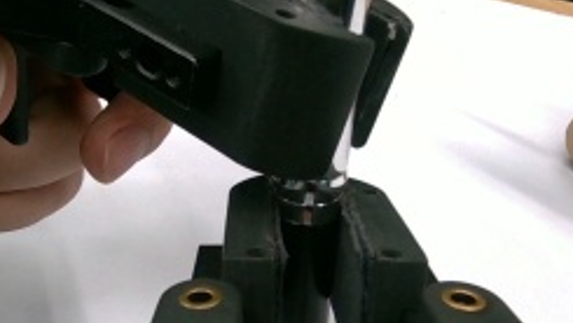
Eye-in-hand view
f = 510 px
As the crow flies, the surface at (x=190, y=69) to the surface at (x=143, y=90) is 15mm.
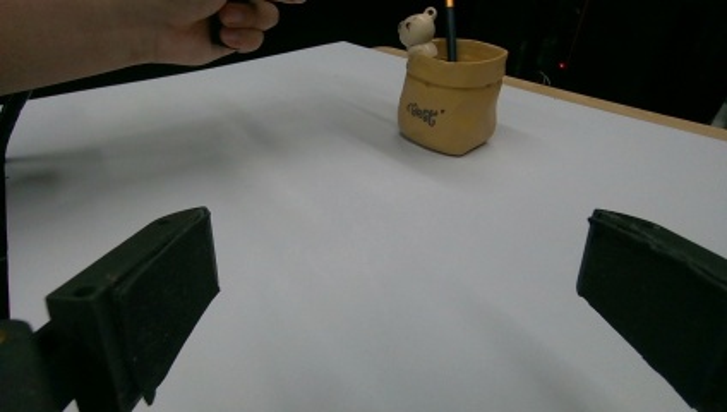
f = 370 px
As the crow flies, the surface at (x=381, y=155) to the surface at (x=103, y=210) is 211mm.
